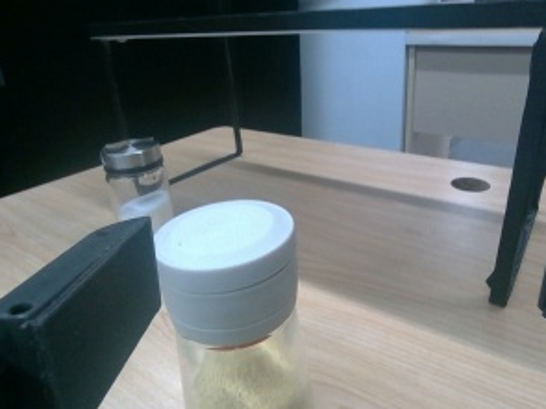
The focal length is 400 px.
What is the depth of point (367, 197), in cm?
60.1
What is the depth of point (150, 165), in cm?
47.5
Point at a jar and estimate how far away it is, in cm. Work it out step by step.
Pixel: (226, 245)
Edge pixels: (173, 323), (294, 309)
Apparent size = √((294 - 173)² + (323 - 309)²) = 122 px
Real size ≈ 4.9 cm
Distance from the camera = focal length · real size / apparent size = 400 · 4.9 / 122 = 16.1 cm
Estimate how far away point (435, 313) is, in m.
0.357
